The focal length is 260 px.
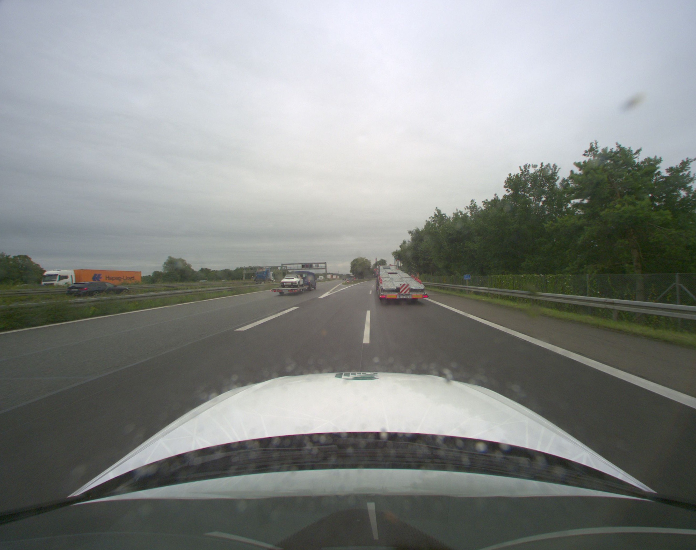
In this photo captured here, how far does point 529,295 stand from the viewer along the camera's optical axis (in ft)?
39.9

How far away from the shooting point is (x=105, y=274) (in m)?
48.3

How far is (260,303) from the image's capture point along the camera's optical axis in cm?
1629

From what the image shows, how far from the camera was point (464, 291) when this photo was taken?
2182 centimetres

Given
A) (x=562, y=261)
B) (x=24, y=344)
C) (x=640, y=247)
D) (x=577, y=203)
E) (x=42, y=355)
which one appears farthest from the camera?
(x=562, y=261)

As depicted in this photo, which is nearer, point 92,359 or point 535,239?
point 92,359

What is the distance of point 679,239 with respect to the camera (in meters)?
10.9

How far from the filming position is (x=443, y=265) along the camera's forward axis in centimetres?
3553

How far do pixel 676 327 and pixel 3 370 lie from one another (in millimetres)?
15895

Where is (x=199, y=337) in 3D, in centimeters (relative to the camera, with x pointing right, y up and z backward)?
(-406, -167, -690)

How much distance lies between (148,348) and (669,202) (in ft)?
78.5

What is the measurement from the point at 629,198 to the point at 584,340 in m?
11.3

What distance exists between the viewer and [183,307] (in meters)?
14.2

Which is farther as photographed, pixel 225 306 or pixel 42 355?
pixel 225 306

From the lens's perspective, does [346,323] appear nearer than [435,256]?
Yes

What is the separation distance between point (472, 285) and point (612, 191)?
10.7 m

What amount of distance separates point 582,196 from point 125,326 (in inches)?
836

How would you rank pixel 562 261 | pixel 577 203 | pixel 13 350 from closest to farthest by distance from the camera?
1. pixel 13 350
2. pixel 577 203
3. pixel 562 261

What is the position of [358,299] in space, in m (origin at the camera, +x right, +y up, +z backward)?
(0.40, -1.79, -18.12)

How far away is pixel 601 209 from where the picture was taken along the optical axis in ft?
44.2

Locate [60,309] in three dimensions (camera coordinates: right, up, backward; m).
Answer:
(-10.58, -1.28, -9.43)

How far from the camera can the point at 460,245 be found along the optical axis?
1175 inches

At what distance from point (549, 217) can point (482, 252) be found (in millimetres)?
6962
